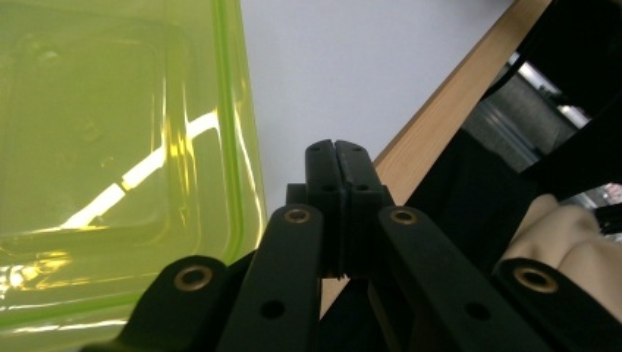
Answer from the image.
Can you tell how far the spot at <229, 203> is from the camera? around 14.4 cm
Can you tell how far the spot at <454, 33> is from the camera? around 24.6 cm
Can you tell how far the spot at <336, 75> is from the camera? around 18.8 cm
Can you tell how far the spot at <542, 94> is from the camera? around 124.5 cm
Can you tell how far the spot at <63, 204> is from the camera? around 12.0 cm
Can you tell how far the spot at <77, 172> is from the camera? around 12.4 cm
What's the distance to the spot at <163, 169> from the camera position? around 13.7 cm
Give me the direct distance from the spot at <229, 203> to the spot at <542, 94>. around 149.0 cm
